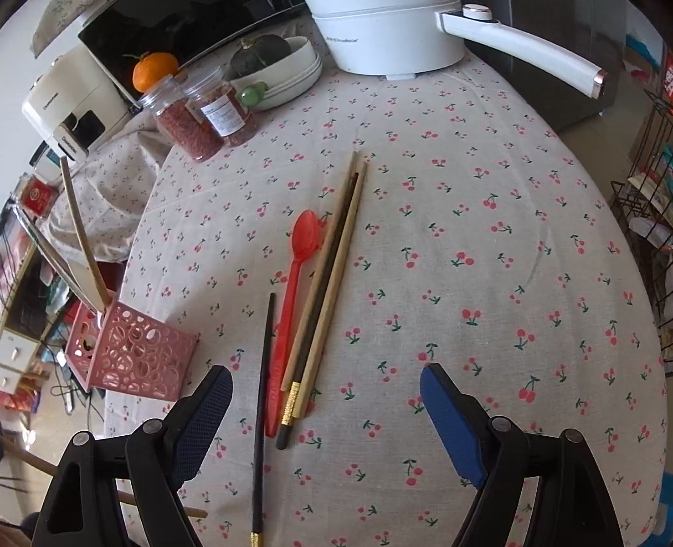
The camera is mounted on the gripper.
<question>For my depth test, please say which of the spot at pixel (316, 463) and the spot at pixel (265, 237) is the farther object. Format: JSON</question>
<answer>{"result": "spot at pixel (265, 237)"}</answer>
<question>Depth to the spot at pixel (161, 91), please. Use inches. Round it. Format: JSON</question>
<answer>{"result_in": 10}</answer>
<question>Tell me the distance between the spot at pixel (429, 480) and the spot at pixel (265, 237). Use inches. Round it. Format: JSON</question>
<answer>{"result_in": 10}</answer>
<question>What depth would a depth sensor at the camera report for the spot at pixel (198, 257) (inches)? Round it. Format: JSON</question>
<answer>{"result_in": 11}</answer>
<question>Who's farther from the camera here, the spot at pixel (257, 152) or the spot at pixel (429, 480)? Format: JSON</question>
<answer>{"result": "spot at pixel (257, 152)"}</answer>
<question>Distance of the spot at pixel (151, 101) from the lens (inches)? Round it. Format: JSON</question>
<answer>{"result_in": 10}</answer>
